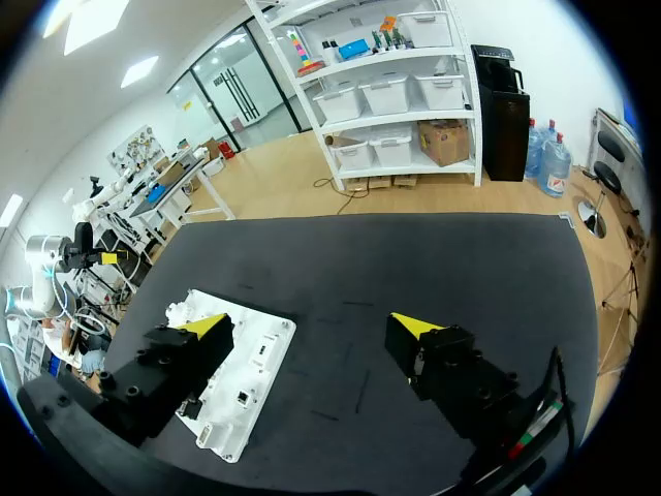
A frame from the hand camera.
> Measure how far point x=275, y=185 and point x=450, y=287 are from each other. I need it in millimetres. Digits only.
2133
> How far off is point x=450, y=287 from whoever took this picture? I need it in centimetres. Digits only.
24.5
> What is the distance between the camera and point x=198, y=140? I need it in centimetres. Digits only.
328.3
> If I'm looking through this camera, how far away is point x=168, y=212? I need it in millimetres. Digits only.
1466
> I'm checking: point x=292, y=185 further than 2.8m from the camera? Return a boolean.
False
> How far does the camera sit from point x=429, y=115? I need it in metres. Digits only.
1.009
